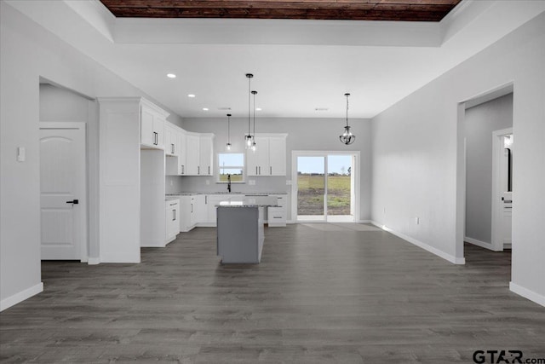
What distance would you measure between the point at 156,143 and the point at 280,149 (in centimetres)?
365

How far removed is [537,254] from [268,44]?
3.84m

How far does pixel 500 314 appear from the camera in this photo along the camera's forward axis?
8.77 feet

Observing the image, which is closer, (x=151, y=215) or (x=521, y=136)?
(x=521, y=136)

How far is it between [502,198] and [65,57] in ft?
24.1

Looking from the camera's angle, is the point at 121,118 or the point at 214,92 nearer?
the point at 121,118

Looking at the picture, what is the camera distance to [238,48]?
3664mm

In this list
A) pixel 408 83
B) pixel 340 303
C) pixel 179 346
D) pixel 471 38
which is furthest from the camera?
pixel 408 83

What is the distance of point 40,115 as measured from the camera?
420cm

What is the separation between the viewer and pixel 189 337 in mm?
2297

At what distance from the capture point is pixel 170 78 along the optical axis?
4.83 m

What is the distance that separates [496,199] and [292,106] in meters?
4.48

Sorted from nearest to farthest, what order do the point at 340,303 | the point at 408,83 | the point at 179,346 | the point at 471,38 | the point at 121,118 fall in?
the point at 179,346 → the point at 340,303 → the point at 471,38 → the point at 121,118 → the point at 408,83

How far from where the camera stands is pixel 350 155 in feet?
27.1

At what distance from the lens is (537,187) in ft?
9.68

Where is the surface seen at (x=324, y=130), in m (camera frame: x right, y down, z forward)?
(1.49, -1.48, 8.06)

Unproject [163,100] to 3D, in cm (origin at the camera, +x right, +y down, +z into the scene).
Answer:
(-241, -182, 619)

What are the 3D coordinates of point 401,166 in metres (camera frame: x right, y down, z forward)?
(2.84, -0.34, 6.13)

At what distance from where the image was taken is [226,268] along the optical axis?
405 centimetres

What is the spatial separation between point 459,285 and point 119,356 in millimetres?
3663

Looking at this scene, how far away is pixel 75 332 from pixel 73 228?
8.09 feet

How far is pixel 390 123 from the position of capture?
22.1 ft

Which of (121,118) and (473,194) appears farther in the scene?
(473,194)
